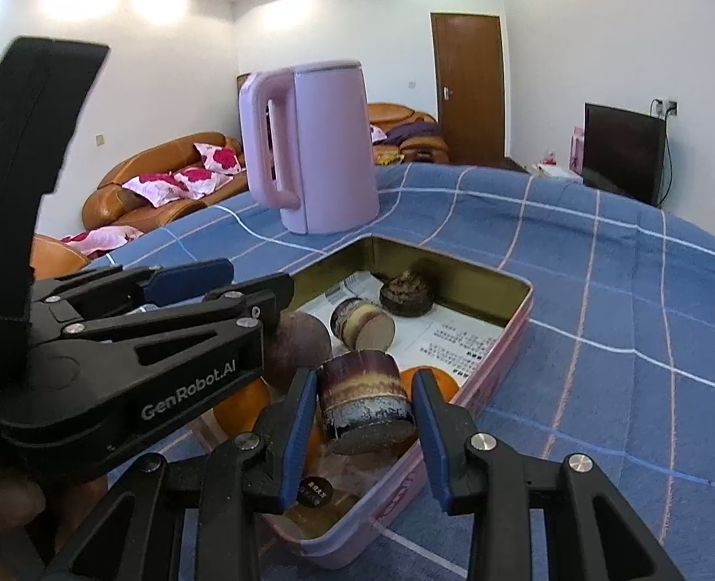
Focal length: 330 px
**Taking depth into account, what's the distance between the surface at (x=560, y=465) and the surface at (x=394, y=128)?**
Approx. 11.9 ft.

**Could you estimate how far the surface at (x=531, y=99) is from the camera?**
Approx. 8.8 ft.

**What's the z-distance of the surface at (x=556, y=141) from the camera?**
Approx. 7.5 ft.

